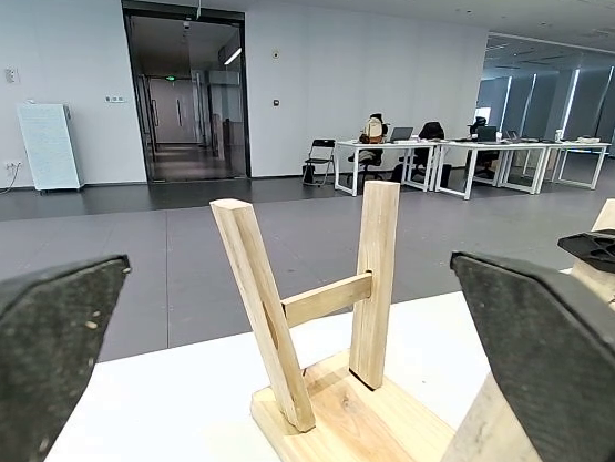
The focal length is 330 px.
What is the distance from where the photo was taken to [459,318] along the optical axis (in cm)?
56.7

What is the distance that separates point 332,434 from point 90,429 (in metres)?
0.250

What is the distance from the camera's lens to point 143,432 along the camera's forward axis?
13.17 inches

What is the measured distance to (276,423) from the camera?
34.5 centimetres

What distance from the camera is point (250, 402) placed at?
0.374m

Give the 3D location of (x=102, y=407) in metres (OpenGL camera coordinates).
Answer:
(-0.228, -0.197, -0.365)

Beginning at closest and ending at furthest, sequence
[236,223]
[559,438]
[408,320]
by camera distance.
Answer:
[559,438] < [236,223] < [408,320]

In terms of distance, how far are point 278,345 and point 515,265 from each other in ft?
0.825

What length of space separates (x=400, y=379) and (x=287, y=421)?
0.156 m

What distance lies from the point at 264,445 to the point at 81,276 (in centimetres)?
31.7

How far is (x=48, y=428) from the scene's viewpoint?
0.208 feet

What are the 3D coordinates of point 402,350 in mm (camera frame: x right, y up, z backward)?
(139, -175, -478)

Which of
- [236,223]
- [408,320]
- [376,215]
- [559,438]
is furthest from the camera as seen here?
[408,320]

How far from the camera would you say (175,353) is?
46.1cm

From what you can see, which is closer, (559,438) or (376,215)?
(559,438)

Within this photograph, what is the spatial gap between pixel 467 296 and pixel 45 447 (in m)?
0.099

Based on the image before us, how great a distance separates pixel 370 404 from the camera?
0.368 metres

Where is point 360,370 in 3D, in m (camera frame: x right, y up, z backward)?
(0.065, -0.171, -0.400)

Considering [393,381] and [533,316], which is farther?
[393,381]

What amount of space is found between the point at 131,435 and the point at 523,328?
0.393 m

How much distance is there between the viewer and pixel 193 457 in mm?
308

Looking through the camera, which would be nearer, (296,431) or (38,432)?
(38,432)

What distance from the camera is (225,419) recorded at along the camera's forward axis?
0.352 metres
